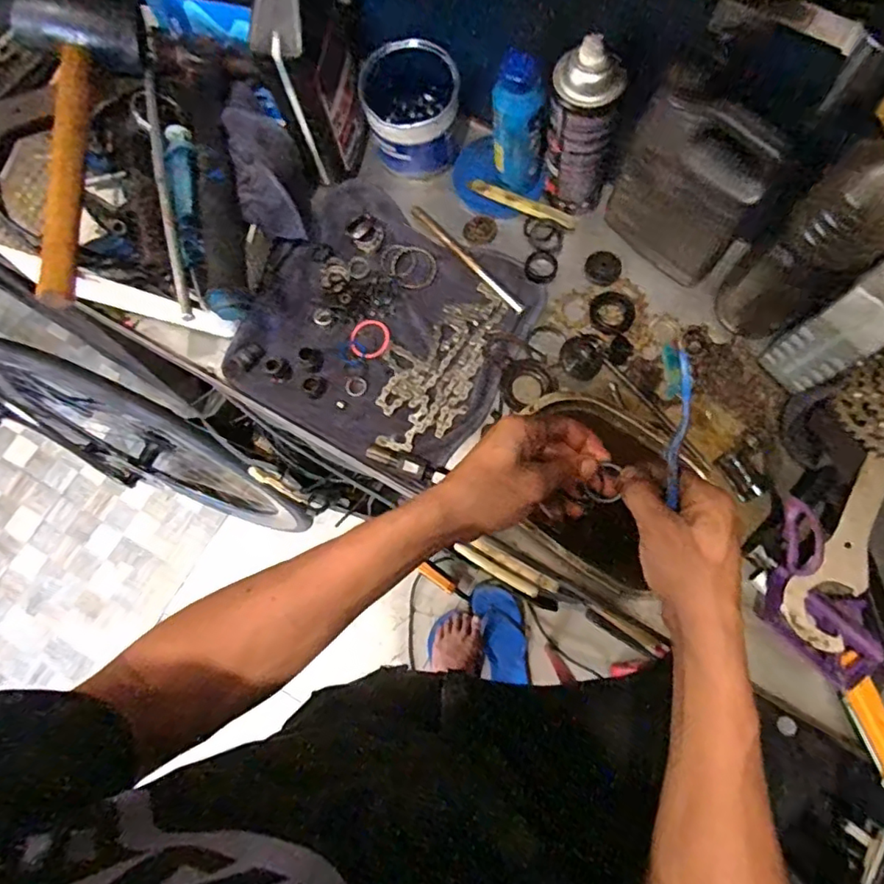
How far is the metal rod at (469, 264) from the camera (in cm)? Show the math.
Endpoints: (412, 207), (523, 312)
True span ≈ 17.0 cm
Span in the image = √((523 - 412)² + (312 - 207)²) = 153 px
Focal length ≈ 580 px
Depth = focal length × true span / span in the image = 580 × 17.0 / 153 = 64.4 cm
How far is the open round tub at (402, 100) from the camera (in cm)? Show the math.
Endpoints: (408, 37), (408, 178)
True span ≈ 15.4 cm
Span in the image = 178 - 37 = 141 px
Depth = focal length × true span / span in the image = 580 × 15.4 / 141 = 63.3 cm
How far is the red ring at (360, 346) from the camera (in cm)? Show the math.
Endpoints: (349, 339), (391, 339)
True span ≈ 4.5 cm
Span in the image = 391 - 349 = 42 px
Depth = focal length × true span / span in the image = 580 × 4.5 / 42 = 62.1 cm
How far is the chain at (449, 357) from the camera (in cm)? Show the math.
Endpoints: (479, 284), (411, 452)
True span ≈ 18.9 cm
Span in the image = √((479 - 411)² + (452 - 284)²) = 181 px
Depth = focal length × true span / span in the image = 580 × 18.9 / 181 = 60.6 cm
